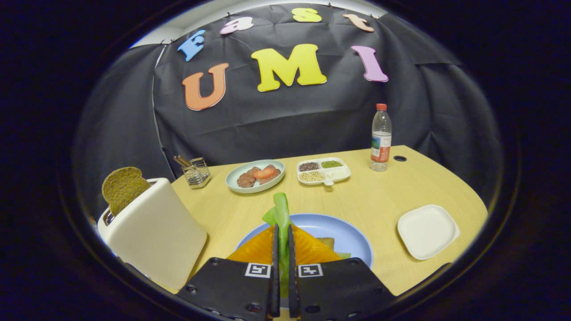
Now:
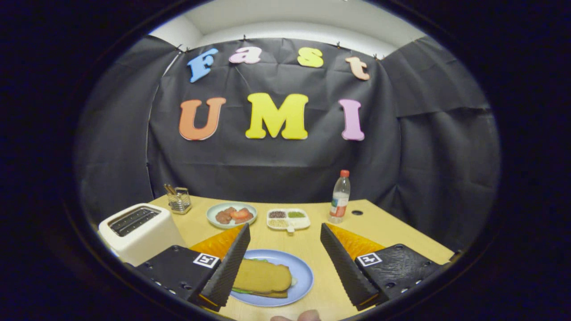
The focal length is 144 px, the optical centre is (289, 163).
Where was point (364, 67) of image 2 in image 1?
[365, 22]
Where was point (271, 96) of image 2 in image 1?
[277, 50]
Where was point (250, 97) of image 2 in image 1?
[253, 55]
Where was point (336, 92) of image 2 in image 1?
[345, 41]
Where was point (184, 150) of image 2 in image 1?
[195, 121]
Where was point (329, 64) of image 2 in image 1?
[329, 19]
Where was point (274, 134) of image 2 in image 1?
[289, 83]
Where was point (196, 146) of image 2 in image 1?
[208, 114]
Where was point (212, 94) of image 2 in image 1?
[212, 64]
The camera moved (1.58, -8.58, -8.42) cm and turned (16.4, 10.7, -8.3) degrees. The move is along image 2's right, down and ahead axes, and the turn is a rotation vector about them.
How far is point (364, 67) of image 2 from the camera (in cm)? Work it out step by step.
Match in image 1: (365, 22)
Lens distortion: too large to triangulate
Depth by eye ≈ 75.6 cm
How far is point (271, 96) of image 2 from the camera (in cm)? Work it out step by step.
Match in image 1: (277, 50)
Lens distortion: too large to triangulate
Depth by eye ≈ 78.0 cm
